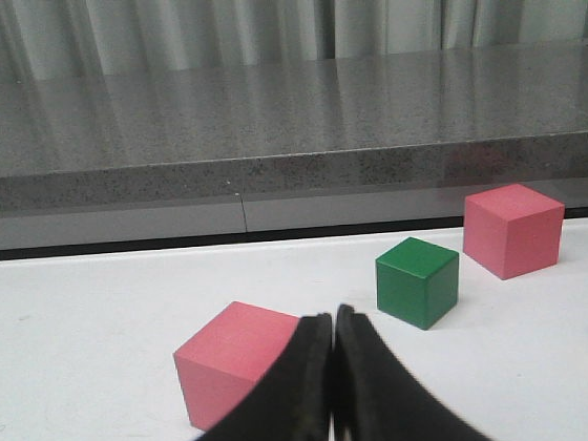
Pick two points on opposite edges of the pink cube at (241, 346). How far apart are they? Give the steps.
Actual size ≈ 7.8 cm
Opposite edges: (184, 397), (280, 313)
Apparent size = sqrt((280 - 184)^2 + (397 - 313)^2) = 128 px
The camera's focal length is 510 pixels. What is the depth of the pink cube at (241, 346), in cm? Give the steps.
Distance from the camera = focal length * actual size / apparent size = 510 * 7.8 / 128 = 31.1 cm
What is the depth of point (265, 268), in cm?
51.4
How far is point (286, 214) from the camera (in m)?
0.562
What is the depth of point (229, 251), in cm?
54.9
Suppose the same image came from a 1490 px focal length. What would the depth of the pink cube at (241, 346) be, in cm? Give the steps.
Distance from the camera = focal length * actual size / apparent size = 1490 * 7.8 / 128 = 90.8 cm
